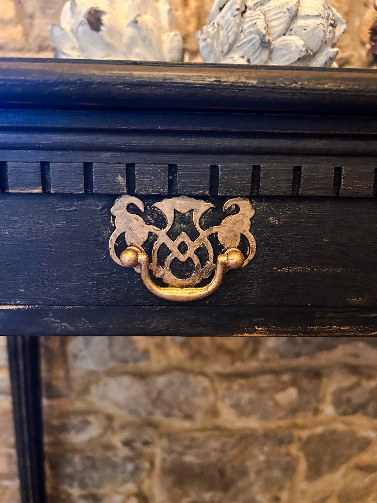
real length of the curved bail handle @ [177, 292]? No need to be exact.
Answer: 9 cm
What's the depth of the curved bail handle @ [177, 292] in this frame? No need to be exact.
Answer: 27 cm
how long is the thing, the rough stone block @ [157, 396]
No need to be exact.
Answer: 19 cm
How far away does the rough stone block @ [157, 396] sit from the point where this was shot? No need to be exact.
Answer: 58 cm
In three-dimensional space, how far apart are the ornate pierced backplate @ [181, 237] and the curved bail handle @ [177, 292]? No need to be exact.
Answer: 4 cm
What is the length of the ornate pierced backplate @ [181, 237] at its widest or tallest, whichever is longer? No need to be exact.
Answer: 10 cm
